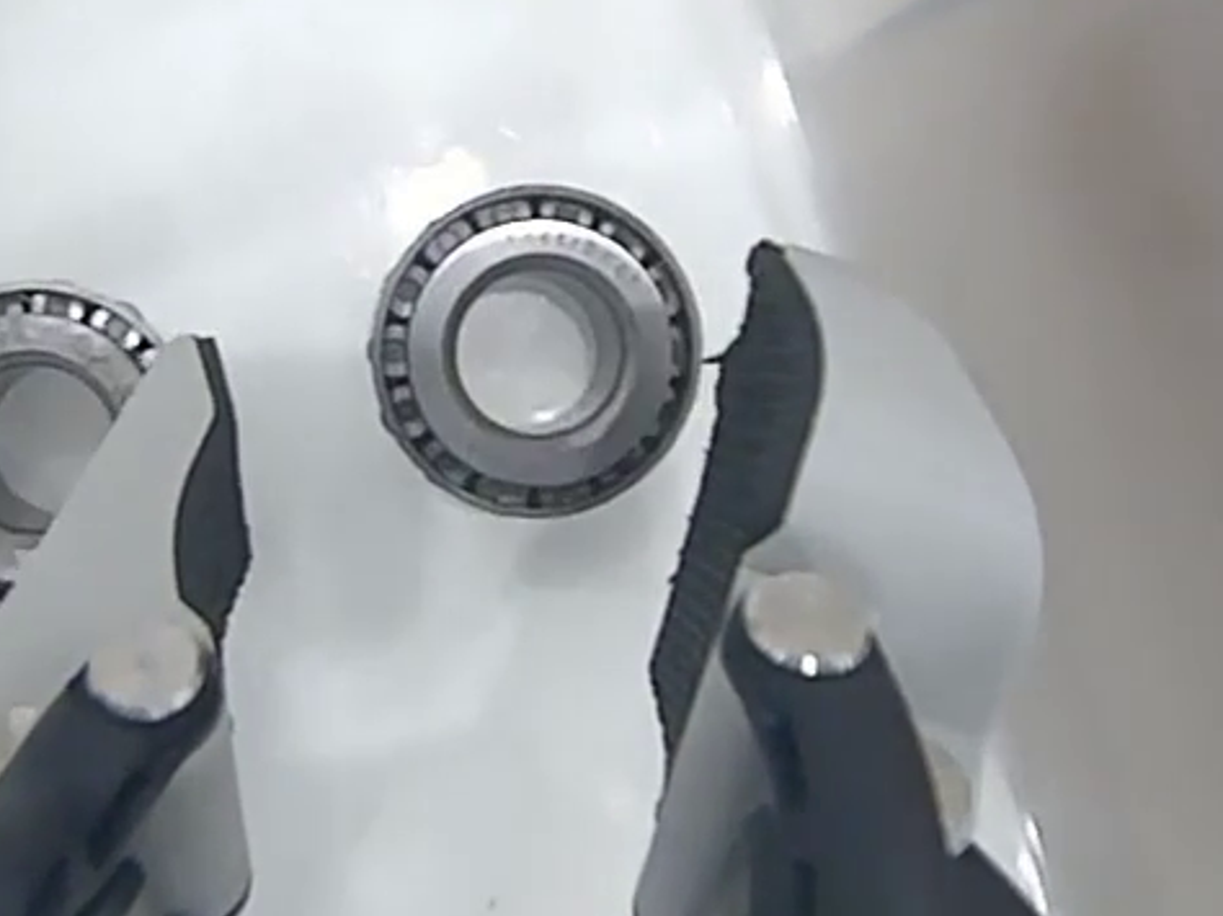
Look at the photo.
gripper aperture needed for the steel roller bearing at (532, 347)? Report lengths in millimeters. 38mm
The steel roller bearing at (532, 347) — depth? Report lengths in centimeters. 14.9cm
